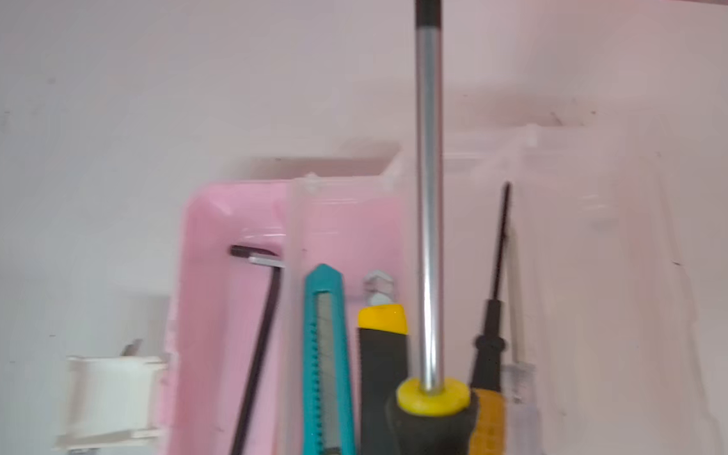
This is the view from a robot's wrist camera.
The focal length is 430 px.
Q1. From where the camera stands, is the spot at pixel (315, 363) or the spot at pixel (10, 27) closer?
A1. The spot at pixel (315, 363).

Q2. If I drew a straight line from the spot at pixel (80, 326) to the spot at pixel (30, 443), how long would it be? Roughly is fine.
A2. 8 centimetres.

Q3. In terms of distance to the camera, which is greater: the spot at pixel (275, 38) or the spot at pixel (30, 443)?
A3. The spot at pixel (275, 38).

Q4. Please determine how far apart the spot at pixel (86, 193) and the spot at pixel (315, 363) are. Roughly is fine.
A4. 28 centimetres.

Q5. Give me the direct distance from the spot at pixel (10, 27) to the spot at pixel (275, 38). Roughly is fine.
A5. 25 centimetres.

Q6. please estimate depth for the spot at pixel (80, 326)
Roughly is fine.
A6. 37 centimetres.

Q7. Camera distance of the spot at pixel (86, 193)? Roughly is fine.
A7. 41 centimetres.

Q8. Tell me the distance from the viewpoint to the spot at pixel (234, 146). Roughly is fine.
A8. 42 centimetres.

